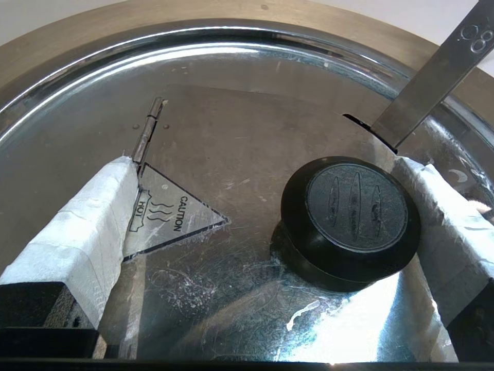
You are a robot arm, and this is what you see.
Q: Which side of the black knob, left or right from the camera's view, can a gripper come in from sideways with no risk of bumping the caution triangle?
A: right
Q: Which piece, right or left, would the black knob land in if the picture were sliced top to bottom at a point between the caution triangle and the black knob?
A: right
